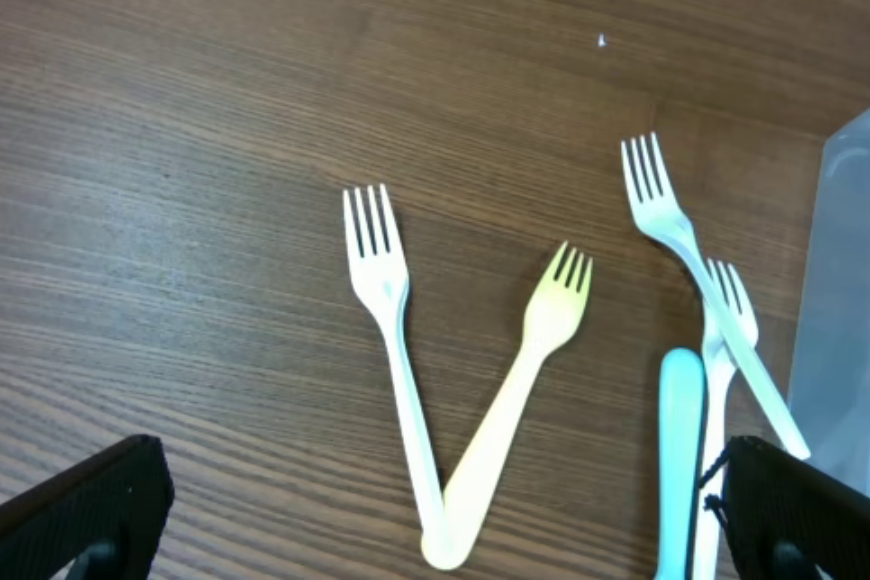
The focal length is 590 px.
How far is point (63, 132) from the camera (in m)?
0.276
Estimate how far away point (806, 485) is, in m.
0.075
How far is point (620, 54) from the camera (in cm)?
32.5
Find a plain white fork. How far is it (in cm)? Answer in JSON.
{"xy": [379, 267], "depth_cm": 27.5}
